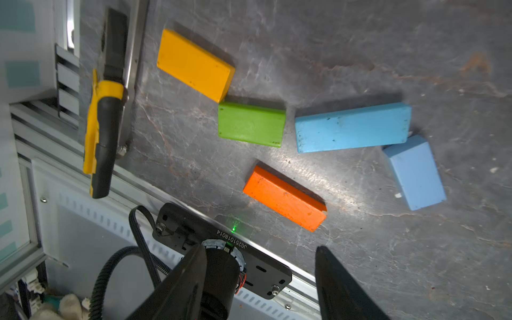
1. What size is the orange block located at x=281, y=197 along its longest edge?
Roughly 8.9 centimetres.
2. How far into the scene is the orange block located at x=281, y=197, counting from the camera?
Roughly 18.7 centimetres.
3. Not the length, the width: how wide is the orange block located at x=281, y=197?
Roughly 3.2 centimetres.
